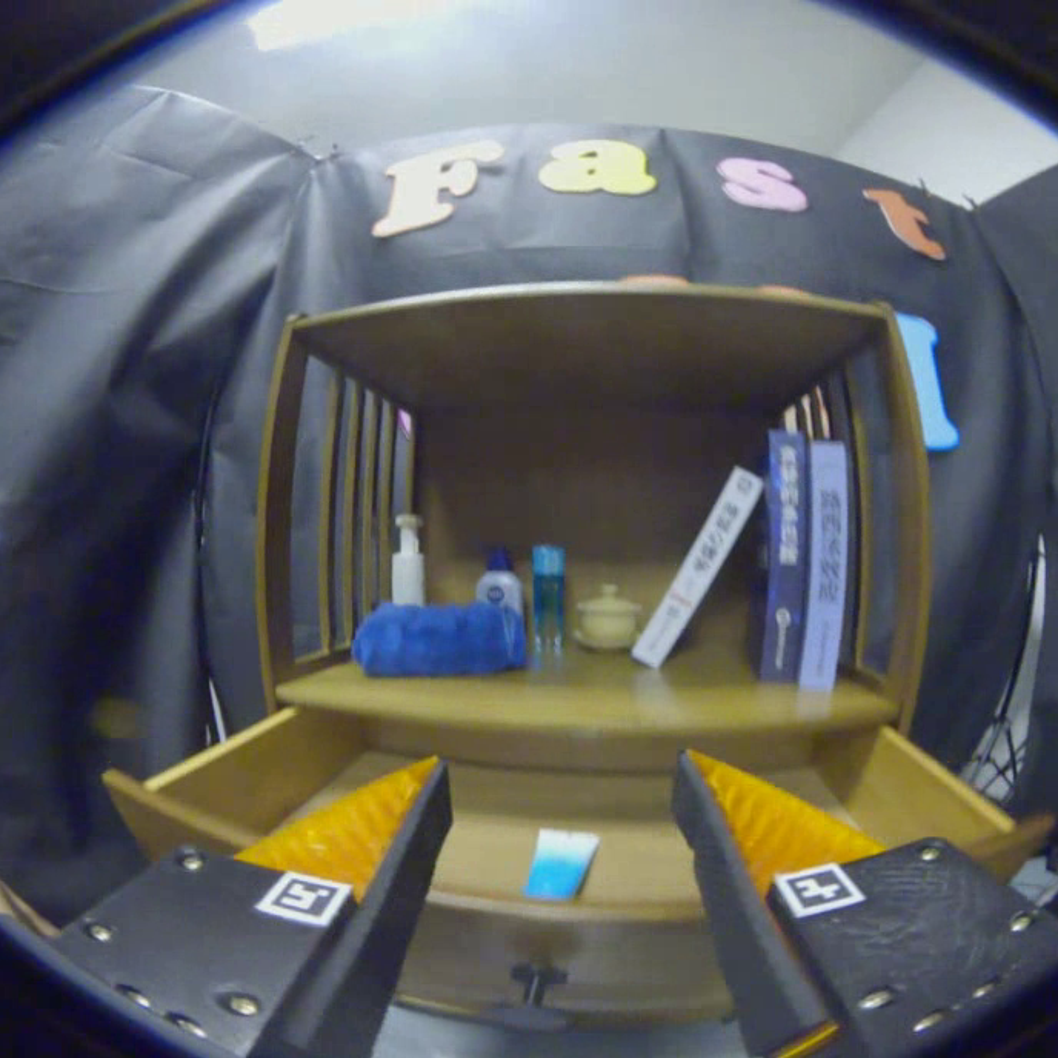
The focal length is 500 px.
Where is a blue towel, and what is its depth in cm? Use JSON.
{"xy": [412, 640], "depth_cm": 44.7}
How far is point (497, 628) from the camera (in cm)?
48.0
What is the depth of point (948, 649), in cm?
70.3
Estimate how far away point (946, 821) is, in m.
0.211
